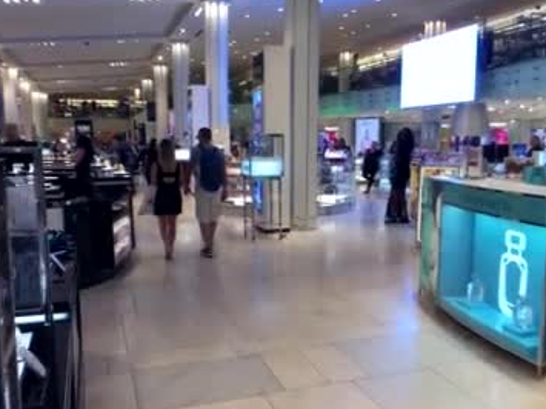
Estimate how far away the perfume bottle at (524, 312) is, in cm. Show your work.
Edges: (523, 295), (524, 334)
Real span ~ 26.6 cm
Span in pixels = sqrt((524 - 523)**2 + (334 - 295)**2) = 39 px
Focal length ~ 550 px
Distance from the camera = focal length * real span / span in pixels = 550 * 26.6 / 39 = 375.1 cm
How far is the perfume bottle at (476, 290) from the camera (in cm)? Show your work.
Edges: (475, 275), (475, 302)
Real span ~ 22.2 cm
Span in pixels = 302 - 275 = 27 px
Distance from the camera = focal length * real span / span in pixels = 550 * 22.2 / 27 = 452.2 cm
